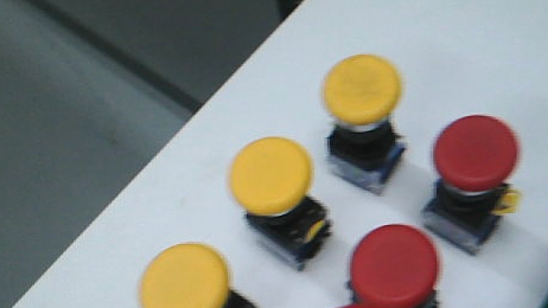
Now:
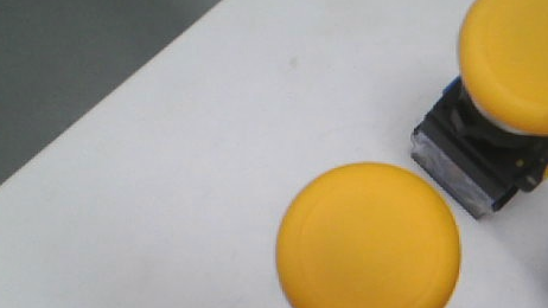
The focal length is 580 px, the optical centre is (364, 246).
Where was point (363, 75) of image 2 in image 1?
[226, 200]
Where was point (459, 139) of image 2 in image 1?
[262, 226]
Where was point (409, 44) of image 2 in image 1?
hidden
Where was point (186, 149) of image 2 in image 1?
[123, 263]
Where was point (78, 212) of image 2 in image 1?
out of view
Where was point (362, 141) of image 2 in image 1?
[228, 238]
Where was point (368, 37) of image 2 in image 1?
[226, 177]
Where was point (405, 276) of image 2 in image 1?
[205, 294]
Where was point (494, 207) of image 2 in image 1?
[299, 261]
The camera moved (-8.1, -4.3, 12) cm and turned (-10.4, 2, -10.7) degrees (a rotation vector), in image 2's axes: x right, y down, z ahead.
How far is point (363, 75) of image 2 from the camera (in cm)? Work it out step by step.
In image 1: (226, 200)
Lens distortion: small
Corrected for the turn = (226, 200) rotated by (10.4, -2, 10.7) degrees = (221, 63)
Disparity in x = 221 − 363 = -142 px
Pixels from centre = 221 − 364 = -143 px
Depth = (focal length × move right − pixels from centre × move ahead) / disparity = (580 × (-8.1) − (-143) × 12) / (-142) = (-4698 − (-1716)) / (-142) = -2982 / (-142) = 21.0 cm
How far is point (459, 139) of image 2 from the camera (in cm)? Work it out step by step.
In image 1: (262, 226)
Lens distortion: small
Corrected for the turn = (262, 226) rotated by (10.4, -2, 10.7) degrees = (254, 97)
Disparity in x = 254 − 459 = -205 px
Pixels from centre = 254 − 364 = -110 px
Depth = (focal length × move right − pixels from centre × move ahead) / disparity = (580 × (-8.1) − (-110) × 12) / (-205) = (-4698 − (-1320)) / (-205) = -3378 / (-205) = 16.5 cm
